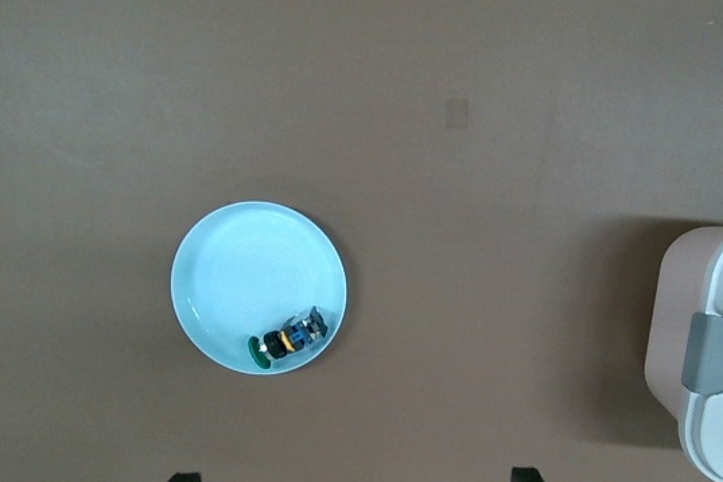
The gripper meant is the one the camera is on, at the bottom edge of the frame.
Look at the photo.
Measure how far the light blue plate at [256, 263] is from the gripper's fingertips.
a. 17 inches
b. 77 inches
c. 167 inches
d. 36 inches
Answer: a
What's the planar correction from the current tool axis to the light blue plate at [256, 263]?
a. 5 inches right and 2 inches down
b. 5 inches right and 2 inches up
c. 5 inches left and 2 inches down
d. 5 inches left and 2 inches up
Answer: d
